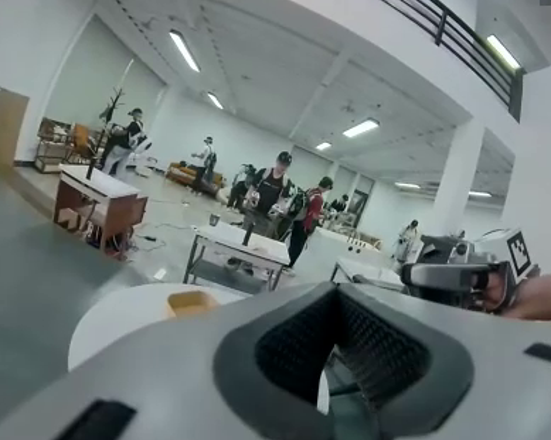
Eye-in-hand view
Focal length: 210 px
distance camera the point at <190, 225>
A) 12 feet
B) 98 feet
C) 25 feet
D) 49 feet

A

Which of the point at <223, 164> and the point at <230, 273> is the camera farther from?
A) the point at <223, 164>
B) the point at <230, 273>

A

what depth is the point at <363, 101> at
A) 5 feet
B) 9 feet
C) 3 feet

B

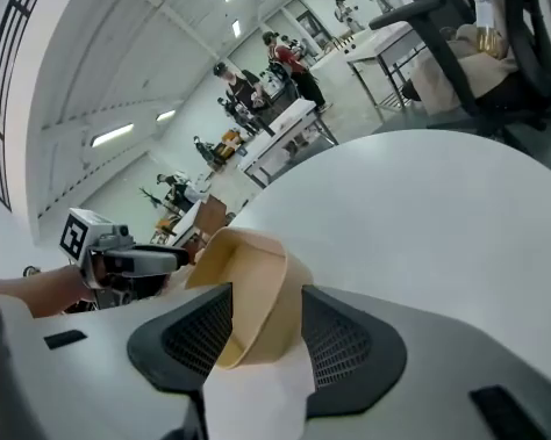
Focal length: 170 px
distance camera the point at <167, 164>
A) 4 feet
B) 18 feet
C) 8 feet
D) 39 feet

B

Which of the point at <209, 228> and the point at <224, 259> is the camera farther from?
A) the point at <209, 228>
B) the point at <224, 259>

A

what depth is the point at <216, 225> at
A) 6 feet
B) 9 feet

A

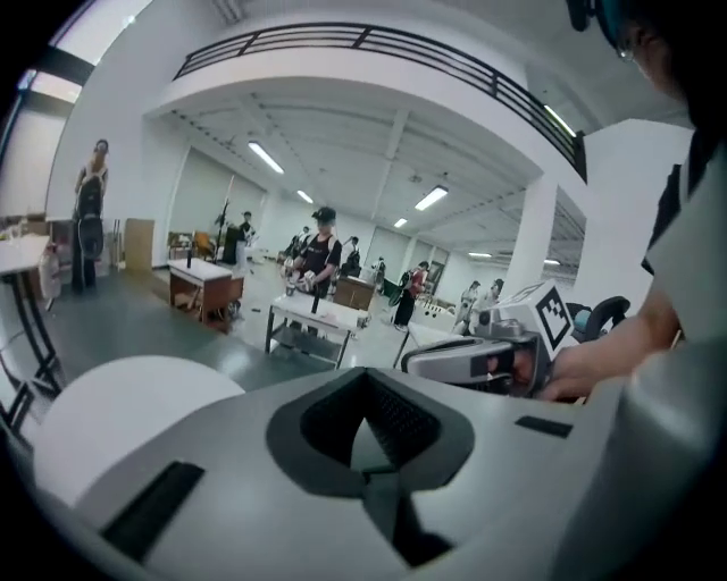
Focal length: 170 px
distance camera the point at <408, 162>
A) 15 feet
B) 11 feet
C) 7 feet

C

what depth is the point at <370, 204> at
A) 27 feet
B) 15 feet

B

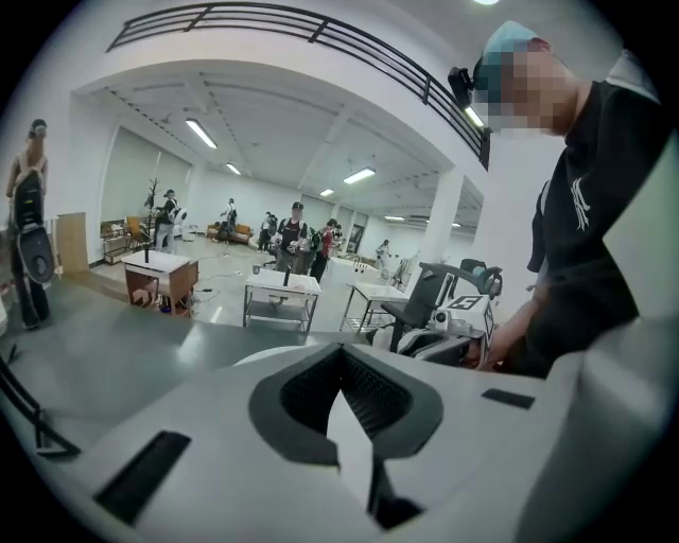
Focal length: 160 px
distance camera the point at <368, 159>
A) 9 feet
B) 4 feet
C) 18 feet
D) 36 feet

A

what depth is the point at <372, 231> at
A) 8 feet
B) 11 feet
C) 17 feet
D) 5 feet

C

